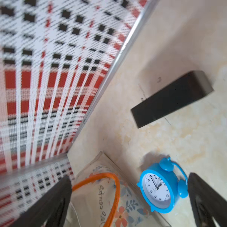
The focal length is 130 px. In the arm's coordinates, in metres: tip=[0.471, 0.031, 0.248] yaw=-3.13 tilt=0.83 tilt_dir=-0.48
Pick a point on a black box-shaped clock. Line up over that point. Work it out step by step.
Black box-shaped clock: pixel (171, 98)
Going straight down, the gripper lands at: (207, 128)
Gap right in the picture ≈ -0.032 m
Gap up in the picture ≈ 0.059 m
Picture right, in the arm's axes = (cos(yaw), sin(yaw)) = (cos(-3.13), sin(-3.13)) = (-1.000, -0.012)
Picture up, in the arm's axes = (-sin(yaw), cos(yaw)) = (0.012, -1.000)
Move = gap right × picture right + gap up × picture up = -0.032 × (-1.000, -0.012) + 0.059 × (0.012, -1.000) = (0.033, -0.059) m
Target = tip + move = (0.471, 0.031) + (0.033, -0.059) = (0.504, -0.028) m
Length of the move = √(0.033² + (-0.059)²) = 0.068 m
Lined up already (within 0.02 m)? 0.068 ≥ 0.02, so no
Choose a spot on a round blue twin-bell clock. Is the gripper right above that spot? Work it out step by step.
Round blue twin-bell clock: pixel (159, 190)
Going straight down, the gripper lands at: (207, 128)
Gap right in the picture ≈ -0.096 m
Gap up in the picture ≈ -0.168 m
Picture right, in the arm's axes = (cos(yaw), sin(yaw)) = (cos(-3.13), sin(-3.13)) = (-1.000, -0.012)
Picture up, in the arm's axes = (-sin(yaw), cos(yaw)) = (0.012, -1.000)
Move = gap right × picture right + gap up × picture up = -0.096 × (-1.000, -0.012) + (-0.168) × (0.012, -1.000) = (0.094, 0.169) m
Target = tip + move = (0.471, 0.031) + (0.094, 0.169) = (0.565, 0.200) m
Length of the move = √(0.094² + 0.169²) = 0.193 m
Lined up (within 0.02 m)? 0.193 ≥ 0.02, so no
